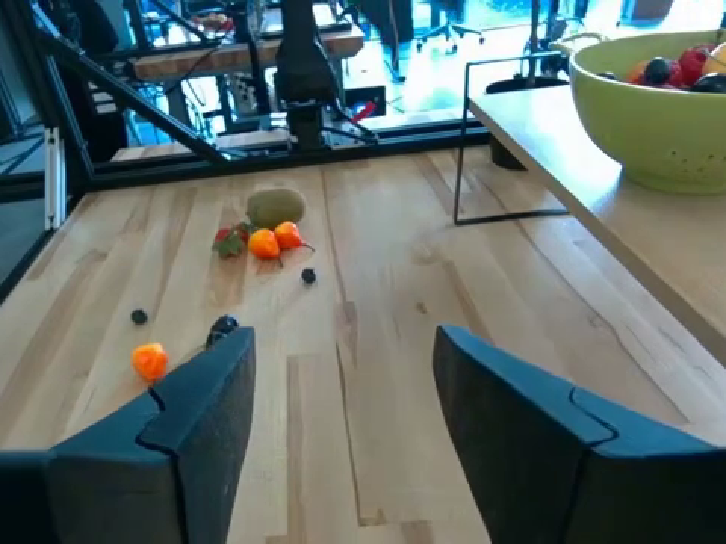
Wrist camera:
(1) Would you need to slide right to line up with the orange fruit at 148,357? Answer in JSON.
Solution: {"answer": false}
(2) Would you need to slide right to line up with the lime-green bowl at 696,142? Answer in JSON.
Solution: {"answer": true}
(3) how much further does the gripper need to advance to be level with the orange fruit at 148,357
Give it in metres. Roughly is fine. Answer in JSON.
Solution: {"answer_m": 0.26}
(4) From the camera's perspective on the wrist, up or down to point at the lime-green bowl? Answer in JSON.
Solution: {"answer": "up"}
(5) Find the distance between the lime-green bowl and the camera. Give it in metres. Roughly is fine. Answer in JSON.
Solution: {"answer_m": 0.25}
